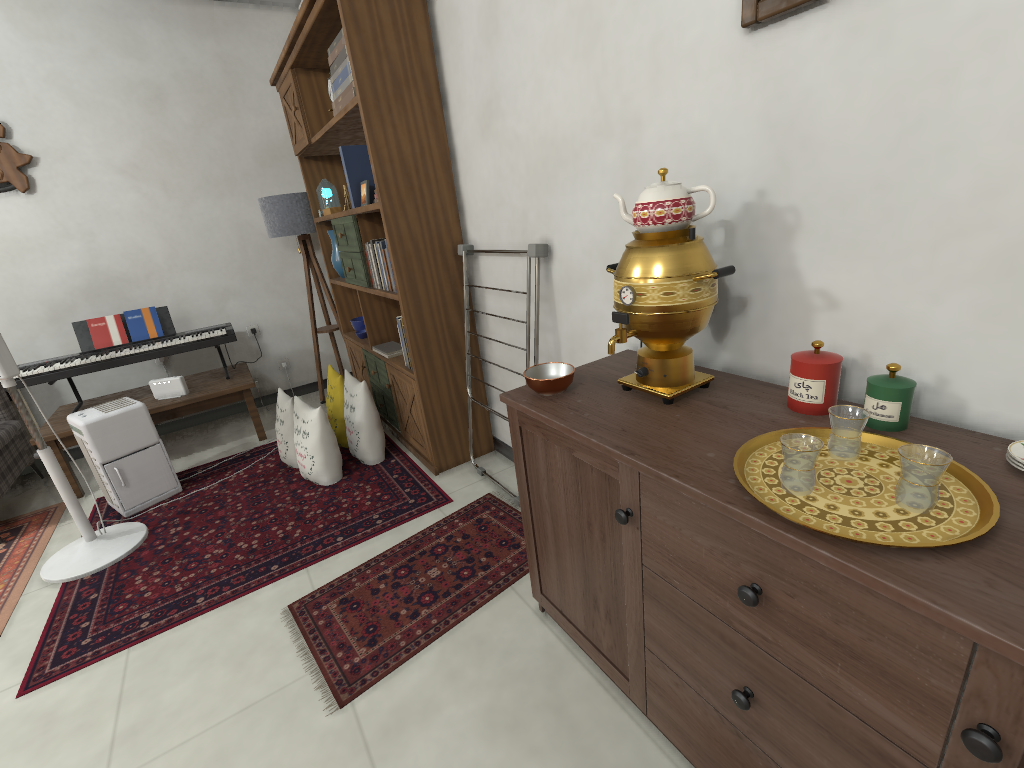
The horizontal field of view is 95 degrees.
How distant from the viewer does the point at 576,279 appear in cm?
168.6

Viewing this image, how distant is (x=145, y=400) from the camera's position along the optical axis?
117.83 inches

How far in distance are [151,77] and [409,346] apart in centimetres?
271.0

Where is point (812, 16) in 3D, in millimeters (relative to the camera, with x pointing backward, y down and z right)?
(-893, -695, 569)

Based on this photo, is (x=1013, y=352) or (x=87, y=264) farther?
(x=87, y=264)

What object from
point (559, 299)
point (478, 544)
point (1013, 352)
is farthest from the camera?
point (478, 544)

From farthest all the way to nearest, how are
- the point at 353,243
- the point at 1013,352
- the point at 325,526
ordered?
the point at 353,243, the point at 325,526, the point at 1013,352

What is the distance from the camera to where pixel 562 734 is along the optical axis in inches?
47.86

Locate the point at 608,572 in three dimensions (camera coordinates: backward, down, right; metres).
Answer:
(-1.136, 0.454, 0.232)

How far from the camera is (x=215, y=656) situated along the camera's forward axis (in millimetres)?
1580

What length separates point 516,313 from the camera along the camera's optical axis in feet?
6.87

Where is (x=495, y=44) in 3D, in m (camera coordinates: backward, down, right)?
(-1.689, -1.215, -0.059)

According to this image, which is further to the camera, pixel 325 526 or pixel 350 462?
pixel 350 462

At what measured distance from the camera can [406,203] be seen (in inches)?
82.68

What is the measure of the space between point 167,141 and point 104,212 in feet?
2.05

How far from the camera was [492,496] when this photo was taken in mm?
2254

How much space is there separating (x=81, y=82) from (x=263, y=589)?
3320mm

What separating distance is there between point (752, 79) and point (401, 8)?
1575mm

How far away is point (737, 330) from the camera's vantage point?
3.977ft

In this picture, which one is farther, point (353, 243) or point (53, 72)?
point (53, 72)

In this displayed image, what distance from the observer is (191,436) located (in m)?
3.46

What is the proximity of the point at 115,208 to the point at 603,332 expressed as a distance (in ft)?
11.29

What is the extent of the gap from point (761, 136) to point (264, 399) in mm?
3899
